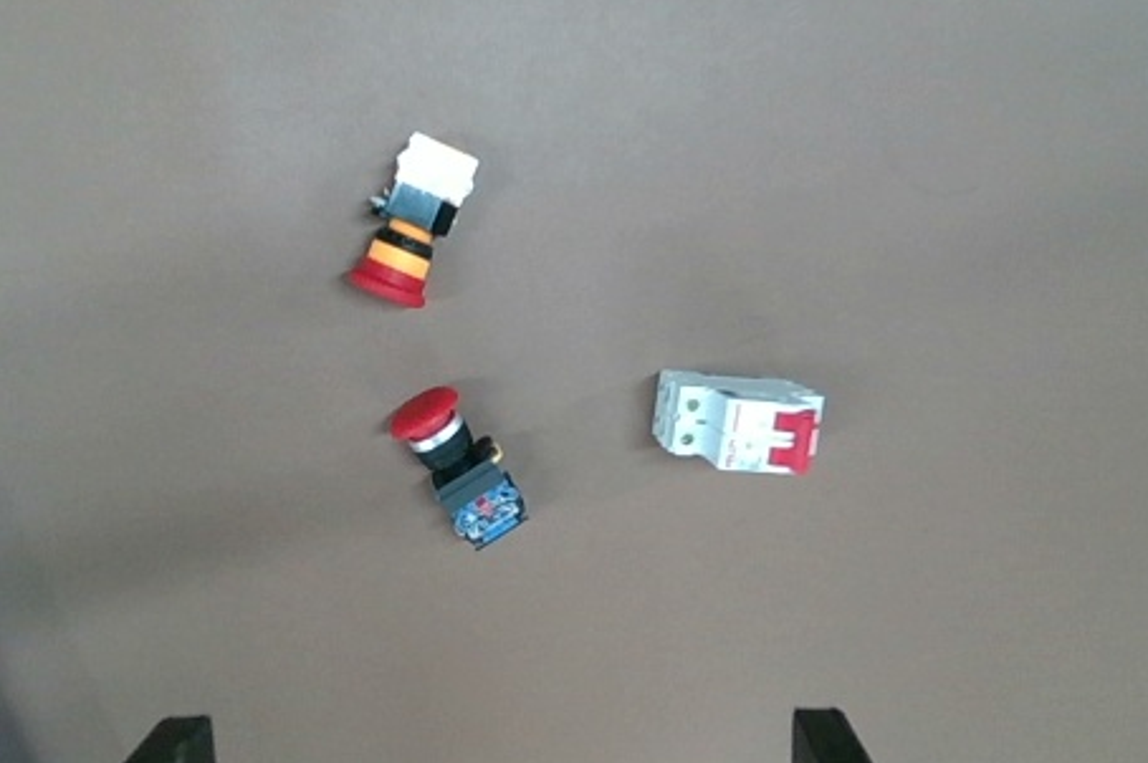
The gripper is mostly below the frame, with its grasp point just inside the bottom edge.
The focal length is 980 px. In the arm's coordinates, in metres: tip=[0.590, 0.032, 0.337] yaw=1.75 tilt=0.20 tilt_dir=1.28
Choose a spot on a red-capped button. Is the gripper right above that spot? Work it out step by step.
Red-capped button: pixel (426, 413)
Where the gripper would land: (420, 355)
Gap right in the picture ≈ 0.002 m
Gap up in the picture ≈ -0.024 m
Picture right, in the arm's axes = (cos(yaw), sin(yaw)) = (cos(1.75), sin(1.75)) = (-0.178, 0.984)
Picture up, in the arm's axes = (-sin(yaw), cos(yaw)) = (-0.984, -0.178)
Move = gap right × picture right + gap up × picture up = 0.002 × (-0.178, 0.984) + (-0.024) × (-0.984, -0.178) = (0.023, 0.006) m
Target = tip + move = (0.590, 0.032) + (0.023, 0.006) = (0.613, 0.038) m
Distance to move = √(0.023² + 0.006²) = 0.024 m
Lined up (within 0.02 m)? 0.024 ≥ 0.02, so no
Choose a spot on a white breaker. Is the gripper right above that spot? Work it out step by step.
White breaker: pixel (752, 425)
Where the gripper would land: (420, 355)
Gap right in the picture ≈ 0.154 m
Gap up in the picture ≈ -0.030 m
Picture right, in the arm's axes = (cos(yaw), sin(yaw)) = (cos(1.75), sin(1.75)) = (-0.178, 0.984)
Picture up, in the arm's axes = (-sin(yaw), cos(yaw)) = (-0.984, -0.178)
Move = gap right × picture right + gap up × picture up = 0.154 × (-0.178, 0.984) + (-0.030) × (-0.984, -0.178) = (0.002, 0.157) m
Target = tip + move = (0.590, 0.032) + (0.002, 0.157) = (0.592, 0.189) m
Distance to move = √(0.002² + 0.157²) = 0.157 m
Lined up (within 0.02 m)? 0.157 ≥ 0.02, so no
